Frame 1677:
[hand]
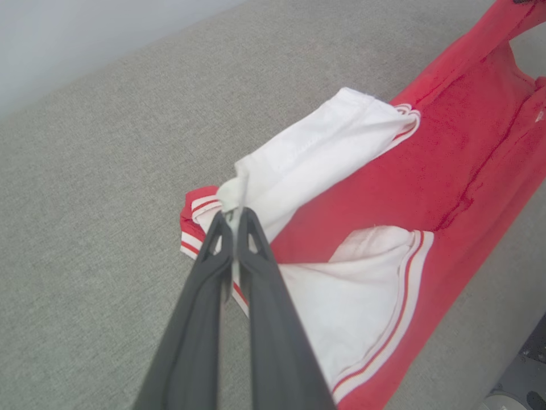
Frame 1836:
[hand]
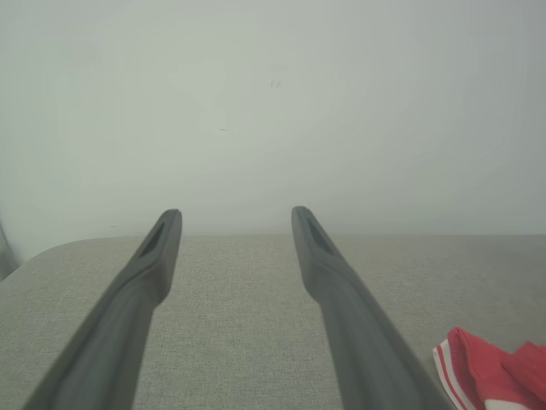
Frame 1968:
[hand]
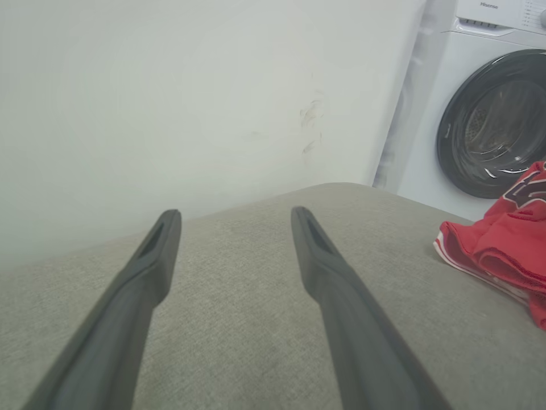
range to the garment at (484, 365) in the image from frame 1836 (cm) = 23
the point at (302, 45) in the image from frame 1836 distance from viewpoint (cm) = 53
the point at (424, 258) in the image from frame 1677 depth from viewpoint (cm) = 23
